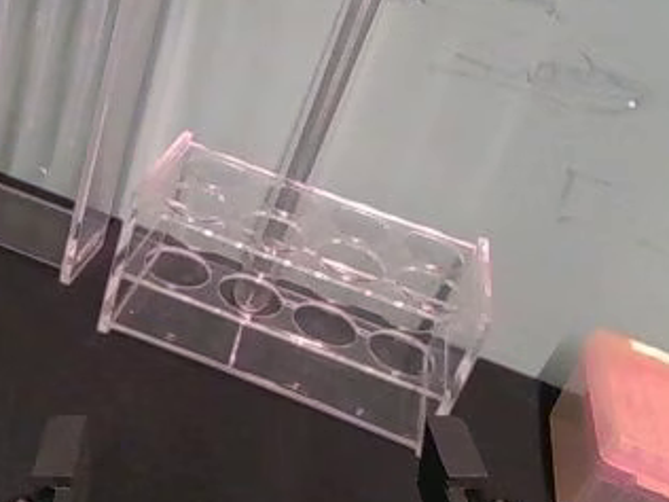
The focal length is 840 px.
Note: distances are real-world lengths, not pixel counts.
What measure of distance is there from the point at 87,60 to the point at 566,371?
0.961 ft

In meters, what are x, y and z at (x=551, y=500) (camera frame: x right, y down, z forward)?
(0.093, 0.108, 0.390)

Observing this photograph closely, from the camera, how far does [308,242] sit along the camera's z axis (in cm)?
42.7

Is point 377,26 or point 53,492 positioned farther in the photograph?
point 377,26

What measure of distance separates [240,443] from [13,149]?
0.214 m

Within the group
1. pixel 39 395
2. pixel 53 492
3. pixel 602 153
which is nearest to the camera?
pixel 53 492

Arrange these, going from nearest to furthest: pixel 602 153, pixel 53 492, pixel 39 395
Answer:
1. pixel 53 492
2. pixel 39 395
3. pixel 602 153

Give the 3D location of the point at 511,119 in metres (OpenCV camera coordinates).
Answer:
(0.080, -0.061, 0.396)

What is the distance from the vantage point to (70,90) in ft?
1.370

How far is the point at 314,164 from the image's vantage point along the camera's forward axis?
421 mm

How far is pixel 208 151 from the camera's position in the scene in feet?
1.363

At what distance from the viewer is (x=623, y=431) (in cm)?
35.5

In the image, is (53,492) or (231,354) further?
(231,354)

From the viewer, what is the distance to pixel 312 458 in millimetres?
350

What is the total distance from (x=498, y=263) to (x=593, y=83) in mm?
100

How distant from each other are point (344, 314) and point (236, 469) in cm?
11.6

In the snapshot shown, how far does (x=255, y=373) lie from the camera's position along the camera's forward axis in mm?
375

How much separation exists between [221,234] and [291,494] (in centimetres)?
14.5

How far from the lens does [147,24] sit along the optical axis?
36.8 cm

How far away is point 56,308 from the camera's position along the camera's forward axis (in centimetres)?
36.9

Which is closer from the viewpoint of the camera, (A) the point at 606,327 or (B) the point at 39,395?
(B) the point at 39,395

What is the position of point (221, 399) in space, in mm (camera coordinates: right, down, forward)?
(-49, 63, 359)

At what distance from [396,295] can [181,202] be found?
4.72 inches
